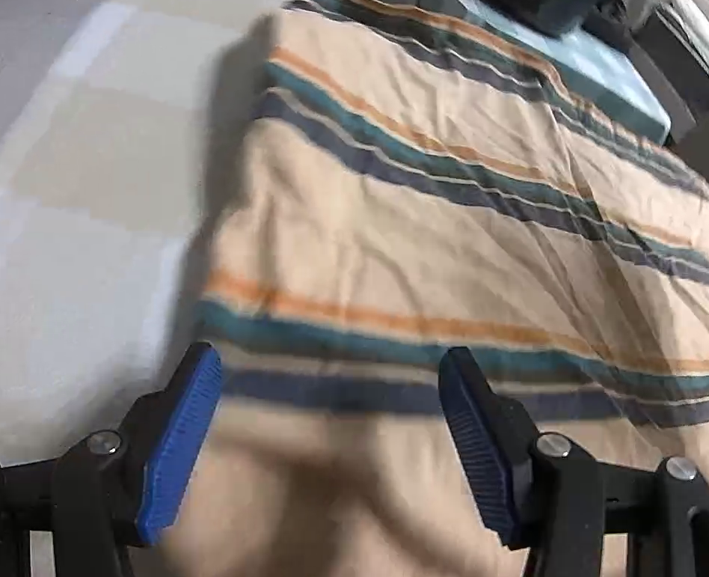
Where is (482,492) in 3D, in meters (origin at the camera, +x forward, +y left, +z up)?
(0.084, -0.026, -0.041)

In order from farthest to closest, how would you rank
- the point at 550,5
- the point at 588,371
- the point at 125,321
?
the point at 550,5 > the point at 588,371 > the point at 125,321

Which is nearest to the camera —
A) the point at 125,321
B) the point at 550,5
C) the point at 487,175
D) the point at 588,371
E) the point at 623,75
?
the point at 125,321

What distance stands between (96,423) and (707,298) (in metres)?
0.429

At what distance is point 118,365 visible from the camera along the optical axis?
0.142 meters

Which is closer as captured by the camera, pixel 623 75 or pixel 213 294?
pixel 213 294

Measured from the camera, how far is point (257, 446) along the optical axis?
13.7 cm

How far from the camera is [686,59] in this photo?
5.274ft

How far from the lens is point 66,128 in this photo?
17.5 centimetres

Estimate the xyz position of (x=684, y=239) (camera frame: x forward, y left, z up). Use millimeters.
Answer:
(336, -299, 35)

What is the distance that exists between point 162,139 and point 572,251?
232 mm

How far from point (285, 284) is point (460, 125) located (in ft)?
0.555

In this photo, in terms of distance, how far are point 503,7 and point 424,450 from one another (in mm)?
899

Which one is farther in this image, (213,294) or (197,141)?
(197,141)

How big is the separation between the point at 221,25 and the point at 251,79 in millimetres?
60

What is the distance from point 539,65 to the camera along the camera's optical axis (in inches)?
12.28

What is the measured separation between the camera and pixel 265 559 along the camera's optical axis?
0.391 ft

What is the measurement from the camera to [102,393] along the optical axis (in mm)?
135

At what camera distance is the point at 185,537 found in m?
0.114

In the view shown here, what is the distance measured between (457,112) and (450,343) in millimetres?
165

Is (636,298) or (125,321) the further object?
(636,298)

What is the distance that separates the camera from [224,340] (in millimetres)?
150

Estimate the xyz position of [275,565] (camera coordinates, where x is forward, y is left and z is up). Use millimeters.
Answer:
(119, 22, -84)
